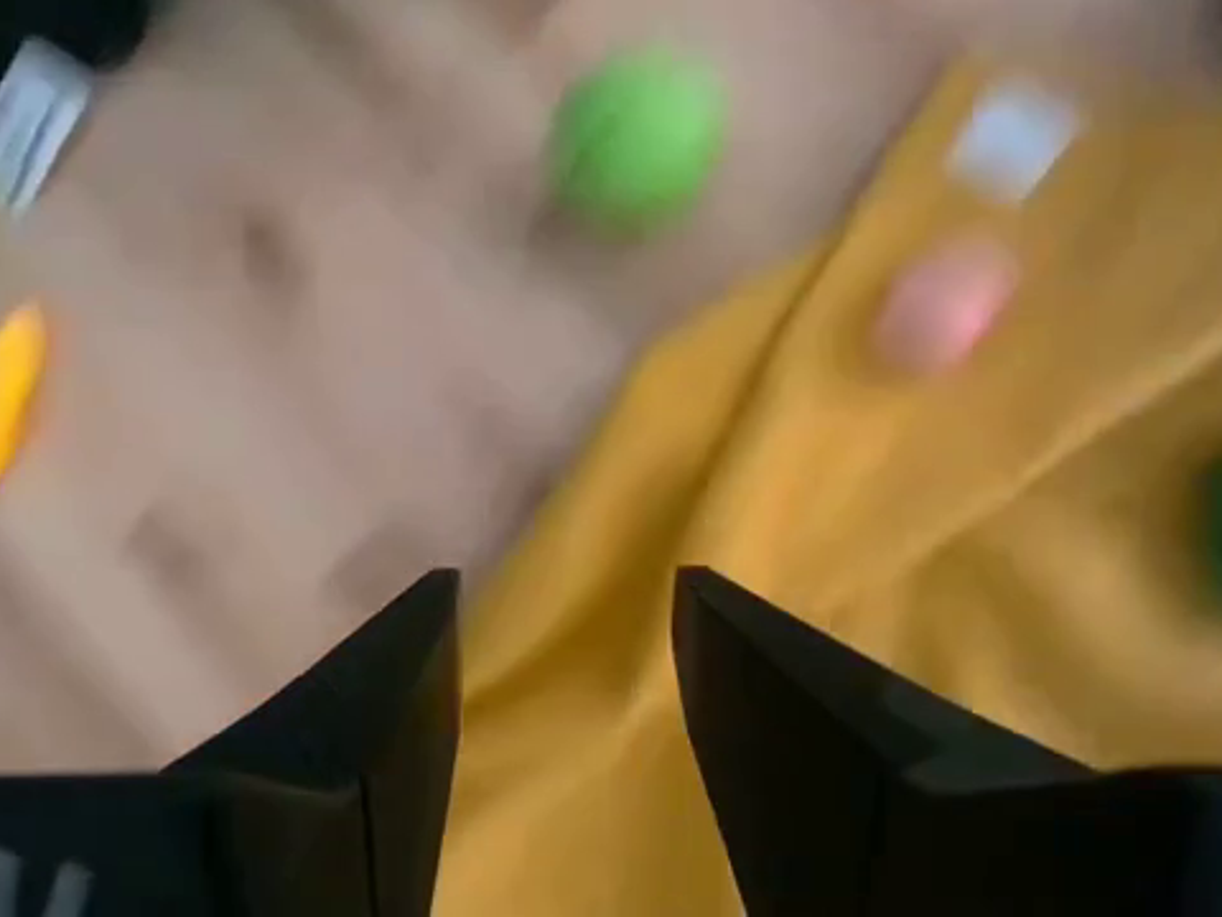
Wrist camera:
Before I do anything, I need to know how wide the pink toy near (x=950, y=296) is. 2.8 centimetres
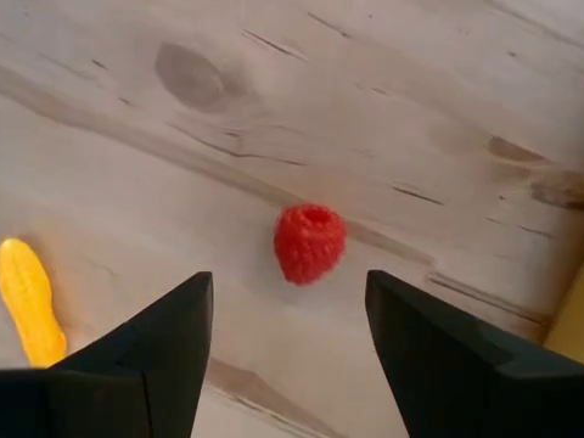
Before I do anything, I need to know how wide the red strawberry near (x=310, y=236) is. 2.2 centimetres
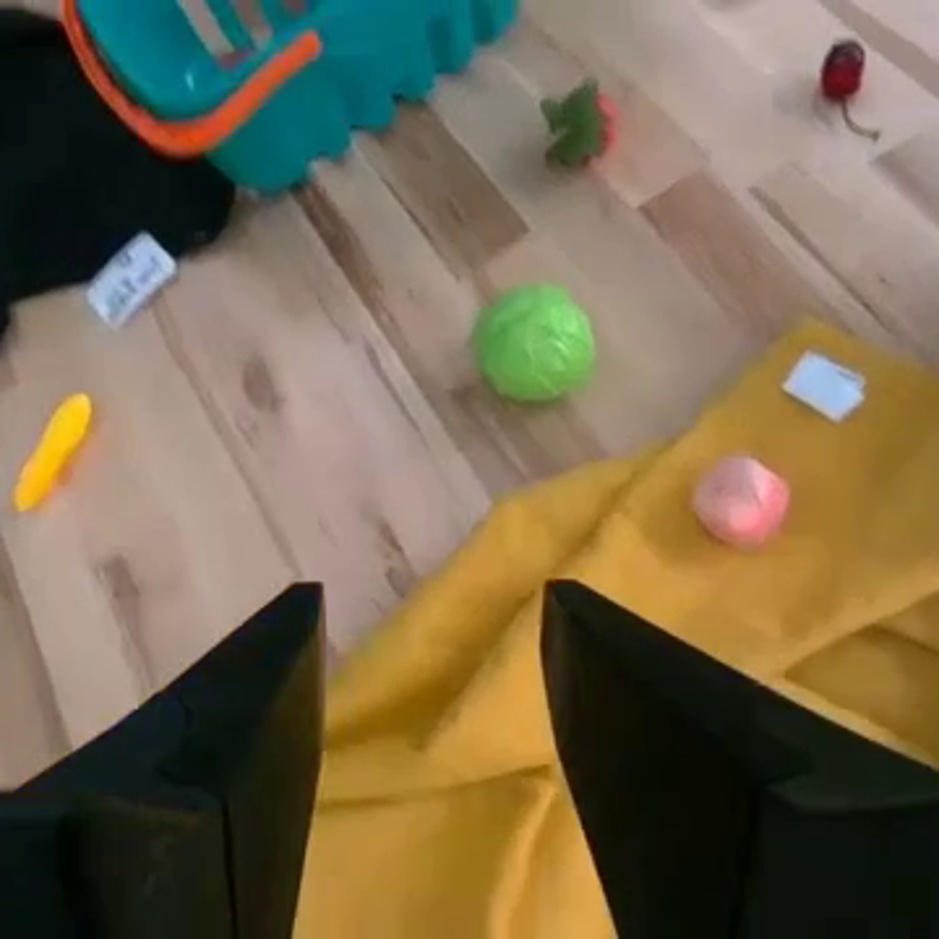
Before I do anything, I need to know how wide the green round vegetable near (x=536, y=342) is. 4.7 centimetres
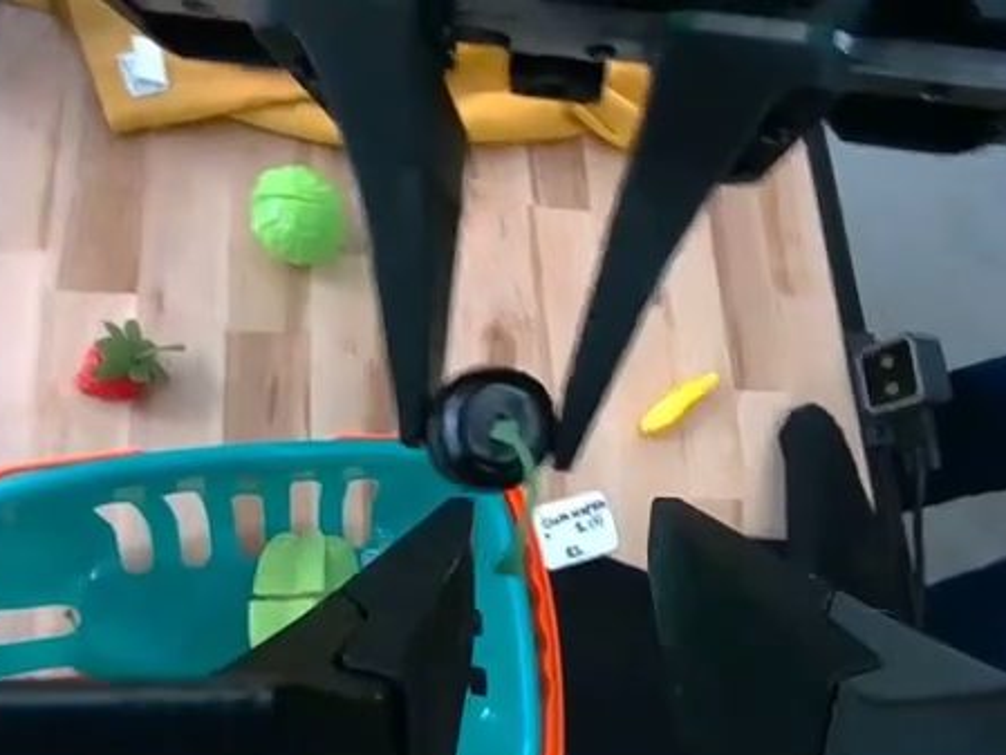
Before I do anything, I need to know how wide the green ball near (x=296, y=204) is. 4.8 centimetres
